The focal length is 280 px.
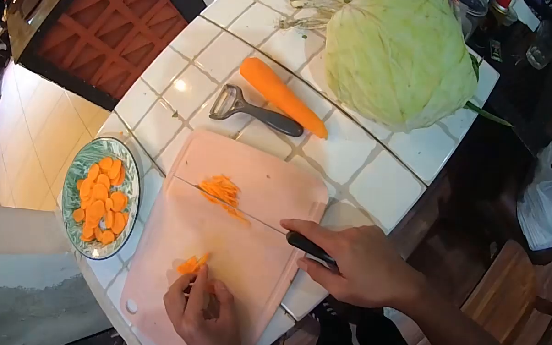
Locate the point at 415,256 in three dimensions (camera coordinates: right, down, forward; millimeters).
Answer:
(672, 386, 1182)

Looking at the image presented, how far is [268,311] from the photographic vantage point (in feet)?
1.138

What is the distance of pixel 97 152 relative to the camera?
0.441 metres

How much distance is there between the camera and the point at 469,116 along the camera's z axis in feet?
1.126

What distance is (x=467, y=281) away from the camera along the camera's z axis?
3.829ft

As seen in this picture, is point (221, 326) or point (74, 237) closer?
point (221, 326)

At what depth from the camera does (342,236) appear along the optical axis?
11.09 inches

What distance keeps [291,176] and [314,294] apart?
0.163m

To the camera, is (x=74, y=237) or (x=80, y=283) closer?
(x=74, y=237)

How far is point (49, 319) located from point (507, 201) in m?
1.529

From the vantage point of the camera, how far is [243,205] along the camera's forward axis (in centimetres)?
37.5

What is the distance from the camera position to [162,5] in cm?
114.9

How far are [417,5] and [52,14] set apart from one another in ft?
3.866

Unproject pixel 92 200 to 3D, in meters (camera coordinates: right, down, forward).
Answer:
(-0.329, 0.048, 0.428)

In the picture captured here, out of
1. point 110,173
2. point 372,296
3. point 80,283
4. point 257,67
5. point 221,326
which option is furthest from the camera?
point 80,283

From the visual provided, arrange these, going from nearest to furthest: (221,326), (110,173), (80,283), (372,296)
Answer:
1. (372,296)
2. (221,326)
3. (110,173)
4. (80,283)

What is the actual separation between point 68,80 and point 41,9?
1.226 ft

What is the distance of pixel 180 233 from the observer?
0.386 meters

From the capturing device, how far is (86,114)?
177.3 cm

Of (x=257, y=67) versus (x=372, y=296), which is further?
(x=257, y=67)

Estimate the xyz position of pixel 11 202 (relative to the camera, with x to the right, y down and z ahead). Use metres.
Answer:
(-2.468, 0.245, 1.755)

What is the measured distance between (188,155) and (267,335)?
0.939ft

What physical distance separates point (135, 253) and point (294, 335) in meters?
1.074
